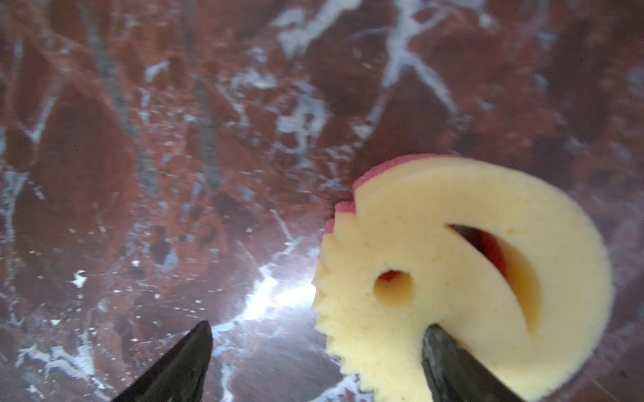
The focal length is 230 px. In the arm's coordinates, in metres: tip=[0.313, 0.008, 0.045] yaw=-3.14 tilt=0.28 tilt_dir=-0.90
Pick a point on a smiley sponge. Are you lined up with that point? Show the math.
Smiley sponge: pixel (555, 265)
Spot straight below the gripper: (311, 329)
Gap right in the picture ≈ 0.086 m
Gap up in the picture ≈ 0.032 m
Picture right, in the arm's axes = (cos(yaw), sin(yaw)) = (cos(-3.14), sin(-3.14)) = (-1.000, -0.002)
Picture up, in the arm's axes = (-sin(yaw), cos(yaw)) = (0.002, -1.000)
Move = gap right × picture right + gap up × picture up = 0.086 × (-1.000, -0.002) + 0.032 × (0.002, -1.000) = (-0.086, -0.032) m
Goal = tip + move = (0.313, 0.008) + (-0.086, -0.032) = (0.227, -0.024) m
Distance to move = √((-0.086)² + (-0.032)²) = 0.092 m
Lined up (within 0.02 m)? 0.092 ≥ 0.02, so no
